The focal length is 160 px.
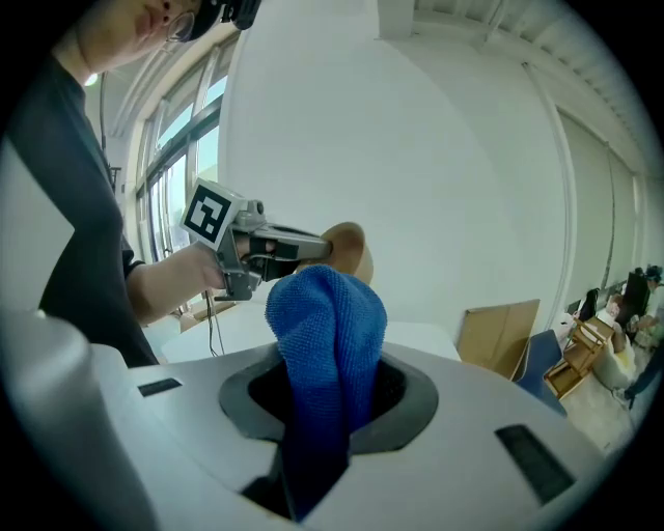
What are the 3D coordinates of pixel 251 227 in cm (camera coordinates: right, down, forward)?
(-10.1, -4.3, 17.9)

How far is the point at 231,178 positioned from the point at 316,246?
100.3 cm

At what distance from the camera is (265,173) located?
2.499ft

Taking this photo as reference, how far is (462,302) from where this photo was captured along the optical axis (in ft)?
2.222

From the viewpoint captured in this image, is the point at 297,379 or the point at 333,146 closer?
the point at 297,379

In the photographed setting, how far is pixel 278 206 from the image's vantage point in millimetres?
788

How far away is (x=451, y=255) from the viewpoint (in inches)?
25.38

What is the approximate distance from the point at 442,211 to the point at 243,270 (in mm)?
787

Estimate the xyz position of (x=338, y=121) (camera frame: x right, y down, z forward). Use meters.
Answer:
(0.028, -0.687, 0.613)

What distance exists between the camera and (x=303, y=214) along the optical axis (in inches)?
30.20

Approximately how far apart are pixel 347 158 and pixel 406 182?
0.294m

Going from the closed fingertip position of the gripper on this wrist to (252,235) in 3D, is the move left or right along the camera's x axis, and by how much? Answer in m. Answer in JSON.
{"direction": "left", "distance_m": 0.088}

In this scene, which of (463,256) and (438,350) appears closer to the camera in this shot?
(438,350)

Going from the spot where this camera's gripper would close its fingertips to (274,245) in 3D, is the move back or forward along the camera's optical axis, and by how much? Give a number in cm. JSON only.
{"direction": "forward", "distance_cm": 7.7}

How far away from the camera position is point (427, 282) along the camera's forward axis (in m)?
0.701

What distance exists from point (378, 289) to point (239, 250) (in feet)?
2.314

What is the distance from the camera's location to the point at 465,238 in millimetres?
609

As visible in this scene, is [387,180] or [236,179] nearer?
[387,180]

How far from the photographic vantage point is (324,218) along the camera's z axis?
0.748 meters

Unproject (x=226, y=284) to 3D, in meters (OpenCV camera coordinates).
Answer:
(-0.141, 0.030, 0.183)

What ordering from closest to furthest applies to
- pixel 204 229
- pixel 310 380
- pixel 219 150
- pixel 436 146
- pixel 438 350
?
pixel 310 380 → pixel 204 229 → pixel 438 350 → pixel 436 146 → pixel 219 150

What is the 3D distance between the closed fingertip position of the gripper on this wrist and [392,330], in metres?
0.594

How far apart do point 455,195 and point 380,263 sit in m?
0.487

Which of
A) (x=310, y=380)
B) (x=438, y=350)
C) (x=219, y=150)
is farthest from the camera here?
(x=219, y=150)

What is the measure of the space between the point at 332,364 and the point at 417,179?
78.1 centimetres

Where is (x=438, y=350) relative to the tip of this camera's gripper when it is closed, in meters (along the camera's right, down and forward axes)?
(0.367, 0.248, 0.328)

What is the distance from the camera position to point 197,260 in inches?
6.81
